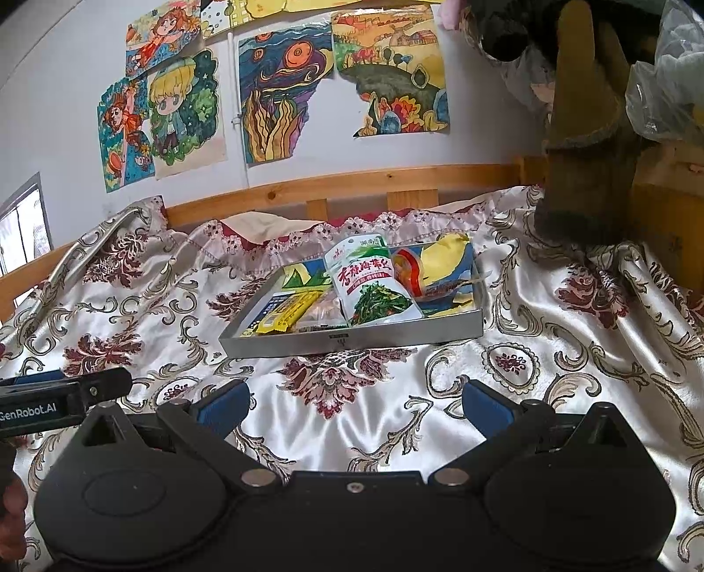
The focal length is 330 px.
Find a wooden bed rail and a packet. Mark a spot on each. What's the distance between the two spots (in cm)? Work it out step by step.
Wooden bed rail: pixel (412, 187), depth ≈ 71.4 cm
Packet: pixel (360, 269), depth ≈ 41.8 cm
Gap in the image plane ≈ 25.3 cm
Depth gap = 71.4 - 41.8 = 29.6 cm
Straight-line distance = √(gap in the image plane² + depth gap²) = √(25.3² + 29.6²) = 38.9 cm
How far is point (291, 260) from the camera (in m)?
0.721
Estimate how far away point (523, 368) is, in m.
0.302
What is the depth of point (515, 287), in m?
0.384
